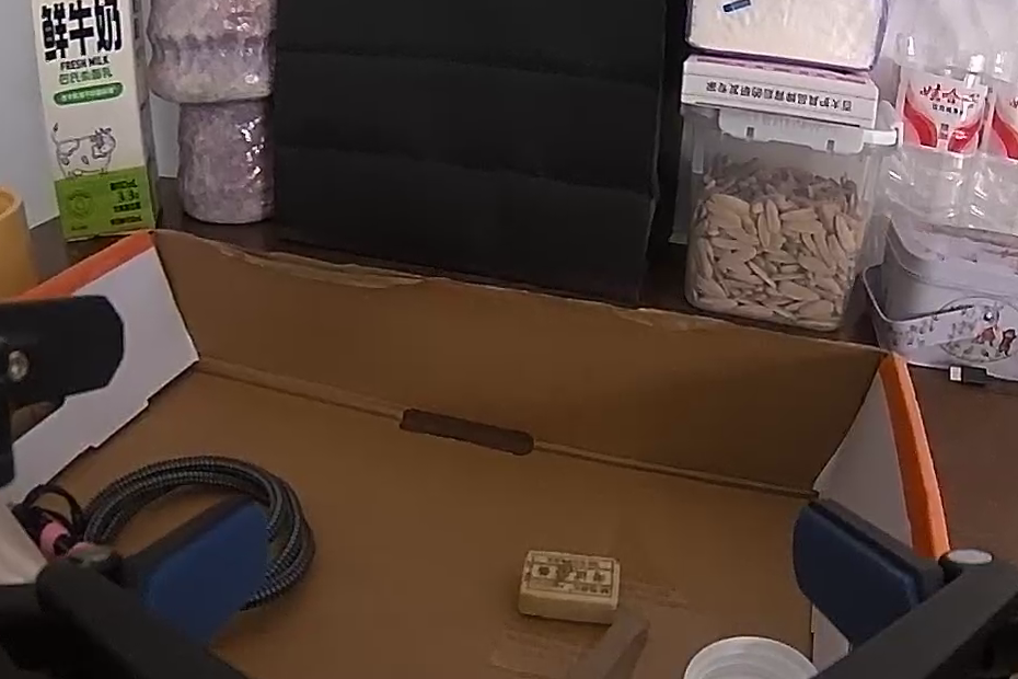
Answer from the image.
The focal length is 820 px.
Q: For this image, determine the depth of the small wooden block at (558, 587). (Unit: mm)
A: 248 millimetres.
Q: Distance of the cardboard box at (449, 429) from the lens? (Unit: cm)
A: 33.9 centimetres.
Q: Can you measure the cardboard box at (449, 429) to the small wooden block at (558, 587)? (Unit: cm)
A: 10.8 centimetres.
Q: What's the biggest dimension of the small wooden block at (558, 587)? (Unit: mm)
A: 32 millimetres.
